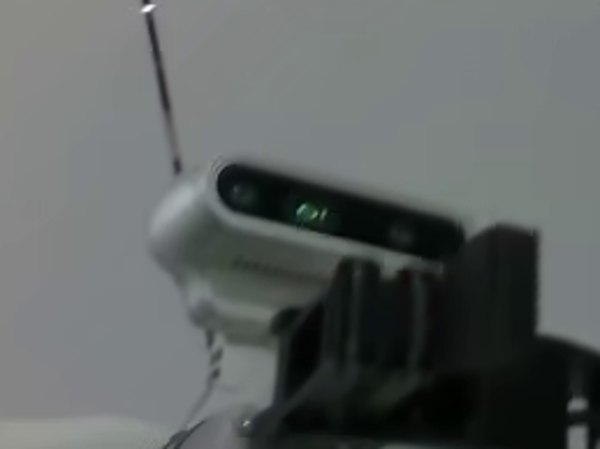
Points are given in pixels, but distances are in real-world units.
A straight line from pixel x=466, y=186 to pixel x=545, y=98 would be 6.9 cm long.
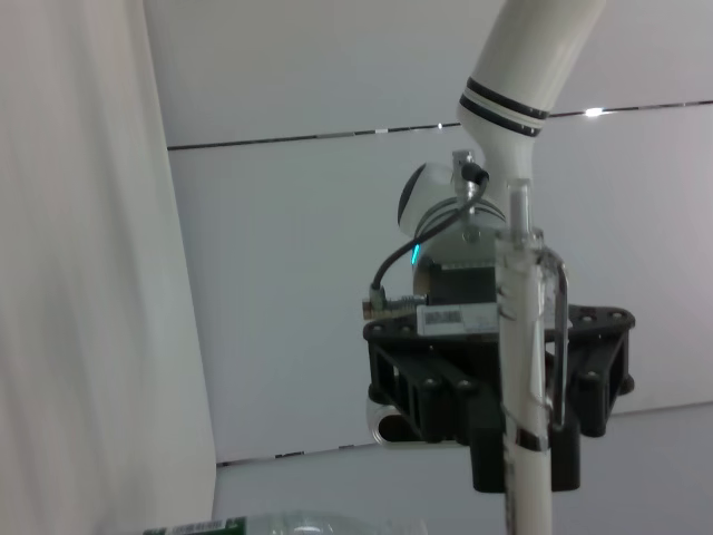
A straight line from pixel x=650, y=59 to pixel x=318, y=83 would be 39.8 cm long.
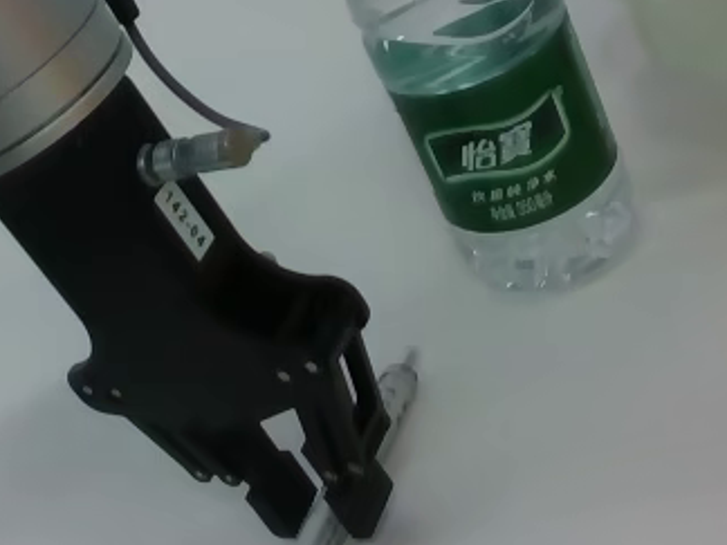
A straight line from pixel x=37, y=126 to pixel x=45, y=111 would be 0.4 cm long.
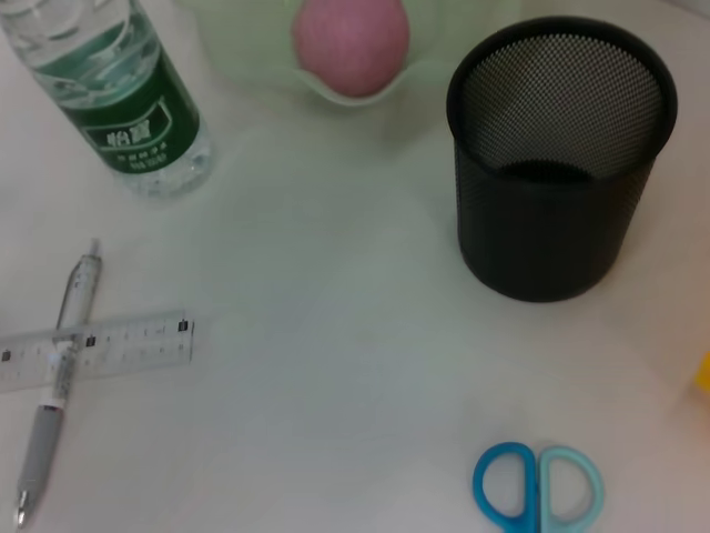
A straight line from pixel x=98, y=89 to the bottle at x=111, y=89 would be 0.6 cm long.
